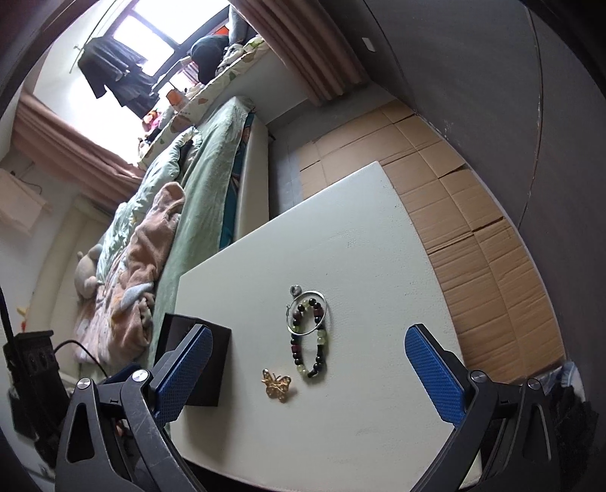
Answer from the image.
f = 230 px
What's the spatial distance between pixel [403, 93] and pixel [111, 305]? (Unit: centimetres)
142.6
What's the spatial distance between pixel [330, 292] and pixel [452, 306]? (Unit: centimetres)
46.2
What's the spatial distance between pixel [278, 396] and pixel [126, 279]? (Unit: centimetres)
57.5
Which has the larger depth value, pixel [403, 93] or pixel [452, 306]?
pixel [403, 93]
Is pixel [111, 305] further back in the scene than pixel [285, 318]? True or false?
True
I need the depth offset of pixel [126, 279] relative to pixel [330, 292], please. (Unit: centimetres)
27.9
